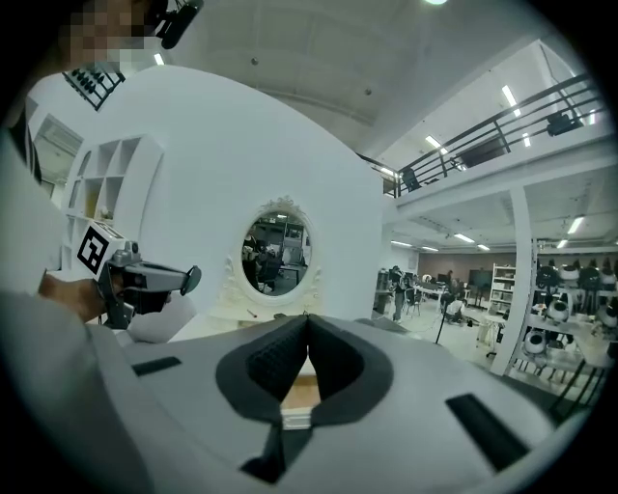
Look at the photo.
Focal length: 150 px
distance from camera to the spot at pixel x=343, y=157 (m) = 1.081
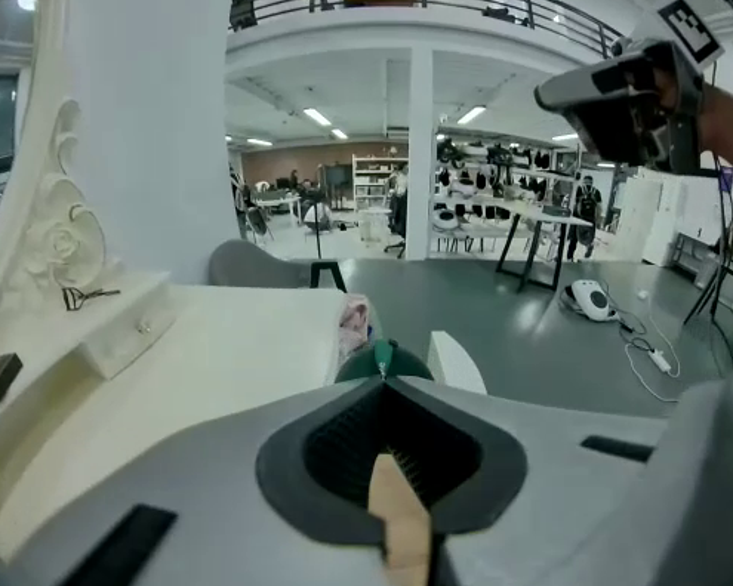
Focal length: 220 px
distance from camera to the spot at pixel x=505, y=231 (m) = 2.552
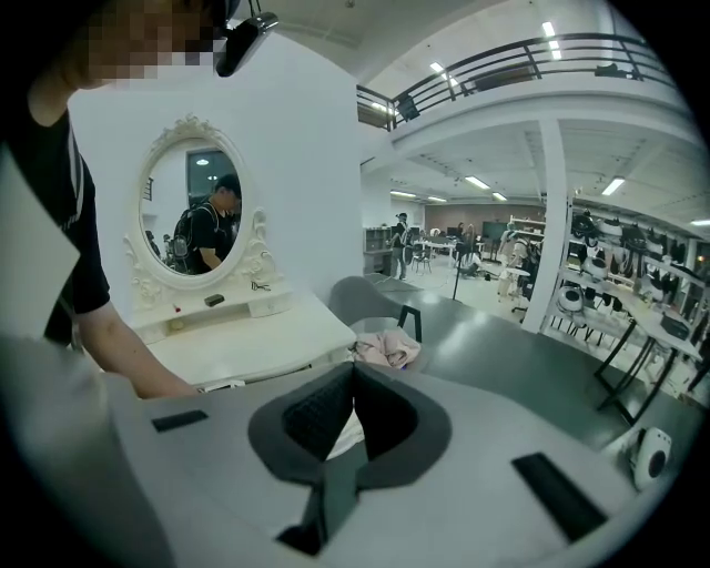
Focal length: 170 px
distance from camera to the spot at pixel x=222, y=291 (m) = 0.589
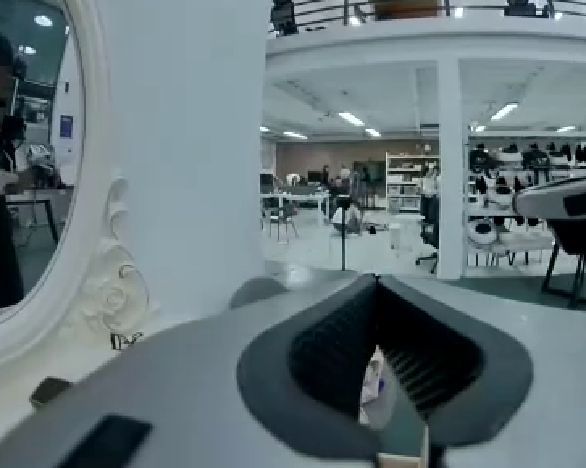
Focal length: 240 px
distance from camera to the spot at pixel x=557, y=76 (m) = 1.436
